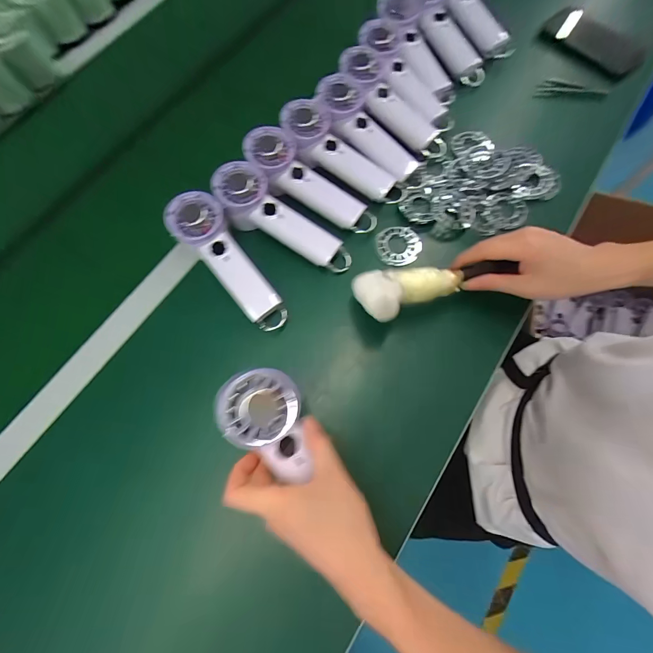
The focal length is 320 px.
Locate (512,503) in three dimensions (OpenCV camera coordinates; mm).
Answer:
(237, 225, 412)

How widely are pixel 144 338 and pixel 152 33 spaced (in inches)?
17.19

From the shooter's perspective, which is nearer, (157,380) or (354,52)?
(157,380)

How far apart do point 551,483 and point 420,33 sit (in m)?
0.69

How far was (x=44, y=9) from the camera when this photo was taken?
0.54 meters

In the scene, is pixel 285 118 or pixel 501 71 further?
pixel 501 71

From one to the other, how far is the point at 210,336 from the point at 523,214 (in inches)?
18.29

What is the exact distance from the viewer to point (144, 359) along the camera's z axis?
1.385ft

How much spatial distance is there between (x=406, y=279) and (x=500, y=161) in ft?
0.88

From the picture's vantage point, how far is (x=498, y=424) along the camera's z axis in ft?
1.54

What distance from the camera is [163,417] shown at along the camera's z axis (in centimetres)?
44.2

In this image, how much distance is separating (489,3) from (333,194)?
1.753 feet

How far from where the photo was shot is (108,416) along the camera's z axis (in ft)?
1.35

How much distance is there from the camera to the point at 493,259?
357 millimetres

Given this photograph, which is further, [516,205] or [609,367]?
[516,205]

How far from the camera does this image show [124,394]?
16.48 inches

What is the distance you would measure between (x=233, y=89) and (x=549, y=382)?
1146mm

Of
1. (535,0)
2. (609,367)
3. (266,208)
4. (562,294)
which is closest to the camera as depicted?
(609,367)

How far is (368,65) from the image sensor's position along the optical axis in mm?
480

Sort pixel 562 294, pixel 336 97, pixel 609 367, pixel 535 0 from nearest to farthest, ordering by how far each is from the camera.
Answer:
pixel 609 367, pixel 562 294, pixel 336 97, pixel 535 0

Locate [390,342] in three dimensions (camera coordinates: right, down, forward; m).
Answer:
(0.086, 0.022, 0.437)

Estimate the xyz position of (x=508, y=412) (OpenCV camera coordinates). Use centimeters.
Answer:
(26.1, 12.3, 46.5)

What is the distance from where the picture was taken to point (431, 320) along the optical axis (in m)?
0.42
